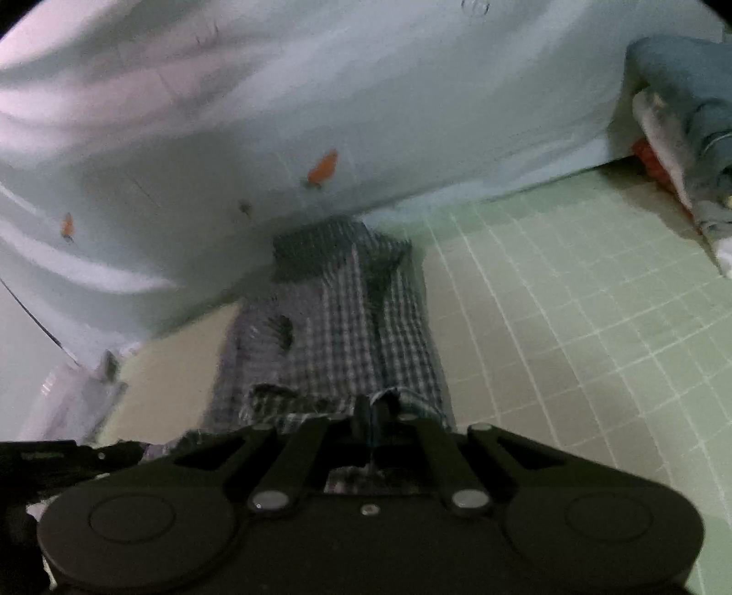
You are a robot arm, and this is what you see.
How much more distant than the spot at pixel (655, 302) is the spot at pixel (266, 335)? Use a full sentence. Along the optical axis, the spot at pixel (266, 335) is offset behind the spot at pixel (655, 302) by 13.8 cm.
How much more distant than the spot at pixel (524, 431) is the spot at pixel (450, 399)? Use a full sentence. Along the optical axis, the spot at pixel (450, 399) is offset behind the spot at pixel (524, 431) by 4.8 cm.
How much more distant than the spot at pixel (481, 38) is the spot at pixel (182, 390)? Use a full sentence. Along the optical axis, the spot at pixel (182, 390) is offset behind the spot at pixel (481, 38) by 18.9 cm.
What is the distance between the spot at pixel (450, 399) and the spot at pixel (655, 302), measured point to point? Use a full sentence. The 3D distance between the spot at pixel (450, 399) and the spot at pixel (655, 302) comes to 23.3 cm.
